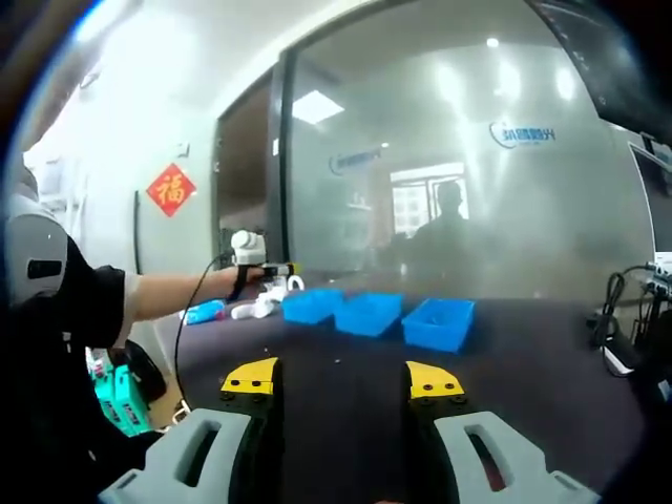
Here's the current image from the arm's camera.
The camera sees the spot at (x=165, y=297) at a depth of 29.9 centimeters.
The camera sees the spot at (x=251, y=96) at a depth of 125.5 centimeters.
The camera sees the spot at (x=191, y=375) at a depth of 28.1 centimeters.
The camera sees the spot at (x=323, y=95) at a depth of 85.7 centimeters.
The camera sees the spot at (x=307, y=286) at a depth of 106.2 centimeters.
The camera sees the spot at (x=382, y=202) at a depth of 77.9 centimeters.
